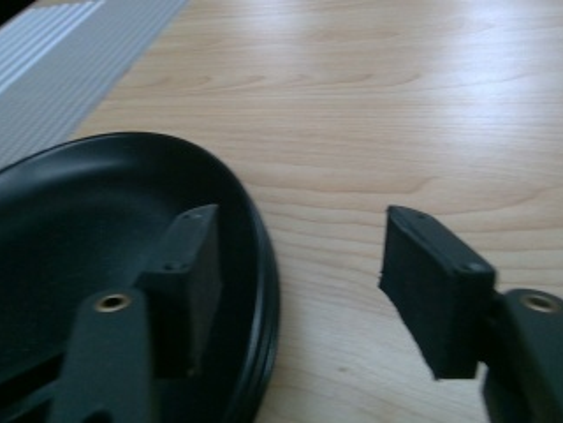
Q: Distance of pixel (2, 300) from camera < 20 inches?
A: Yes
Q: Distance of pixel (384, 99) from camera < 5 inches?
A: No
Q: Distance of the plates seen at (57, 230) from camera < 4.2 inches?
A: No
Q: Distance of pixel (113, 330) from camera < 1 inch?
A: No
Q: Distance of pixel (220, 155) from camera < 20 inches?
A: Yes
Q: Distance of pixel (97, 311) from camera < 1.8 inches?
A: No
